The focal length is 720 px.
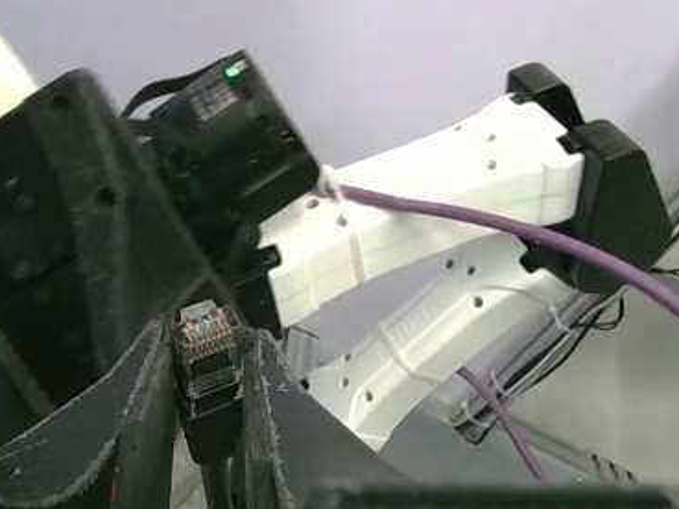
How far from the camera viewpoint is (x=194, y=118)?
300 millimetres

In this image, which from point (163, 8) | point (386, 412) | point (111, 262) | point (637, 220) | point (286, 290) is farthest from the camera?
point (163, 8)

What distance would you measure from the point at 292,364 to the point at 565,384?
404 mm

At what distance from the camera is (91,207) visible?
0.202 m

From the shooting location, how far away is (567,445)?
102.5 cm

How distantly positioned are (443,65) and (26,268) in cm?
54.6

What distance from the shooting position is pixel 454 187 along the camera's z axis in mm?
385

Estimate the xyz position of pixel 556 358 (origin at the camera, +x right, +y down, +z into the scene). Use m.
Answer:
(0.242, 0.118, 0.853)

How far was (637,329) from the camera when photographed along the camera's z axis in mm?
965

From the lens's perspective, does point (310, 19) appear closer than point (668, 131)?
Yes

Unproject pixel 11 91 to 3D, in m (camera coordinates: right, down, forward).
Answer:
(-0.111, -0.056, 0.232)

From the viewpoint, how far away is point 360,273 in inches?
15.37

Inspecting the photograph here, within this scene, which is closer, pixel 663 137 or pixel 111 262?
pixel 111 262

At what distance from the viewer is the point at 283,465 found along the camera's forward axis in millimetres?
78

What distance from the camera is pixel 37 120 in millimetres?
208

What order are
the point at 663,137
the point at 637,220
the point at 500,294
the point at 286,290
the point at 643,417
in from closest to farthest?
the point at 286,290
the point at 637,220
the point at 500,294
the point at 663,137
the point at 643,417

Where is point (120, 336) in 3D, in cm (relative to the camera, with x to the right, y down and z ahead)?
(-5.7, 2.1, 18.3)

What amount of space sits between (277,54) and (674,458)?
30.88 inches

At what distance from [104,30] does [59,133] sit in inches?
20.76

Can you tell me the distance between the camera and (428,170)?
0.391 metres

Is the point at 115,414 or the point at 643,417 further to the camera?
the point at 643,417

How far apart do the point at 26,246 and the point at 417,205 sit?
0.683 feet

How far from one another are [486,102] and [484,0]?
0.096 m
